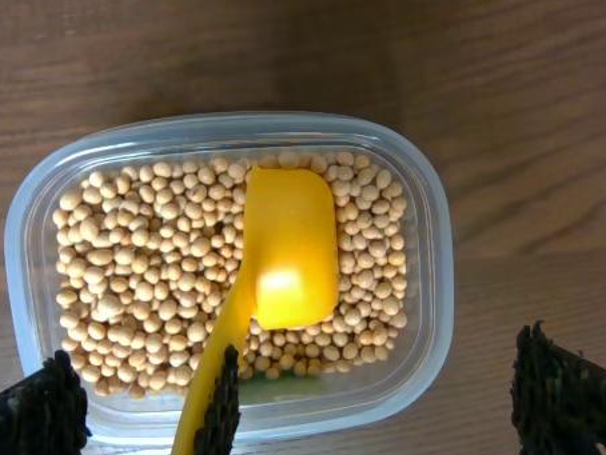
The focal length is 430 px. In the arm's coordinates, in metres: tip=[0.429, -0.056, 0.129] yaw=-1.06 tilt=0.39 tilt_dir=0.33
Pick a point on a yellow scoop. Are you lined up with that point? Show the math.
Yellow scoop: pixel (284, 286)
Going straight down, the gripper lands at: (273, 321)
Error right in the picture ≈ 0.004 m
Error up in the picture ≈ 0.013 m
Picture right, in the arm's axes = (cos(yaw), sin(yaw)) = (cos(-1.06), sin(-1.06)) = (0.489, -0.872)
Picture up, in the arm's axes = (-sin(yaw), cos(yaw)) = (0.872, 0.489)
Move = error right × picture right + error up × picture up = 0.004 × (0.489, -0.872) + 0.013 × (0.872, 0.489) = (0.013, 0.003) m
New position = tip + move = (0.429, -0.056) + (0.013, 0.003) = (0.442, -0.053) m
Distance to move = √(0.013² + 0.003²) = 0.013 m
Lined up (within 0.02 m)? 0.013 < 0.02, so yes
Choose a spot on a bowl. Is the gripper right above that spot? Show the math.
Bowl: pixel (294, 406)
Going straight down, the gripper lands at: (273, 321)
Error right in the picture ≈ 0.009 m
Error up in the picture ≈ -0.036 m
Picture right, in the arm's axes = (cos(yaw), sin(yaw)) = (cos(-1.06), sin(-1.06)) = (0.489, -0.872)
Picture up, in the arm's axes = (-sin(yaw), cos(yaw)) = (0.872, 0.489)
Move = error right × picture right + error up × picture up = 0.009 × (0.489, -0.872) + (-0.036) × (0.872, 0.489) = (-0.027, -0.025) m
New position = tip + move = (0.429, -0.056) + (-0.027, -0.025) = (0.402, -0.081) m
Distance to move = √((-0.027)² + (-0.025)²) = 0.037 m
Lined up (within 0.02 m)? 0.037 ≥ 0.02, so no
